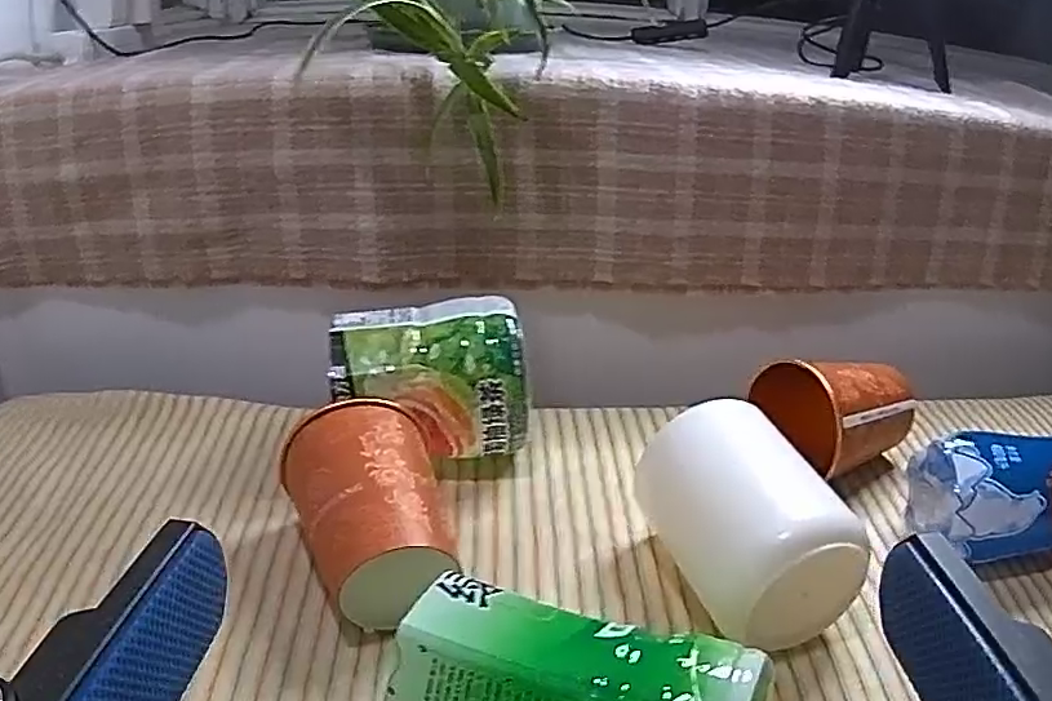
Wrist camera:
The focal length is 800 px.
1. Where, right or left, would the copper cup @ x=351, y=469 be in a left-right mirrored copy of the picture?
right
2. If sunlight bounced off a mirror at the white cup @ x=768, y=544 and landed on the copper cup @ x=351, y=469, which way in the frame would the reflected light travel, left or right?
left
